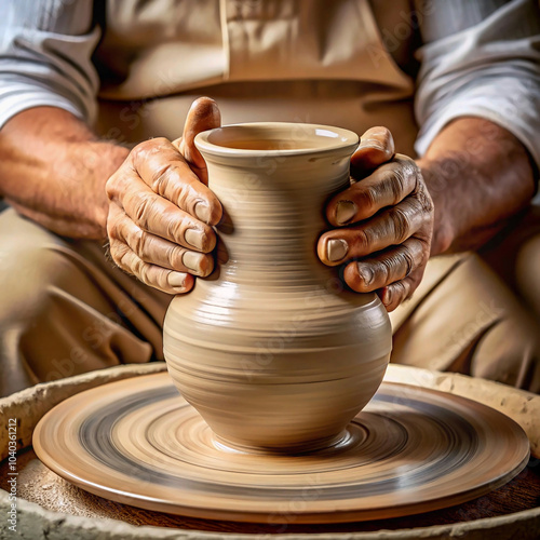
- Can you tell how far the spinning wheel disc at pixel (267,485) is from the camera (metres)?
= 0.716
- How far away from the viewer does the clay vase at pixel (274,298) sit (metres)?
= 0.739
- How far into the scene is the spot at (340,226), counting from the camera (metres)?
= 0.757
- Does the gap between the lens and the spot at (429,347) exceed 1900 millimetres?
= No.
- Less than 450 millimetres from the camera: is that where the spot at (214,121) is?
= No.
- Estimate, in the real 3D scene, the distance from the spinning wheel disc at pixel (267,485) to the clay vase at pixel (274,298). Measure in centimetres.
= 11.3
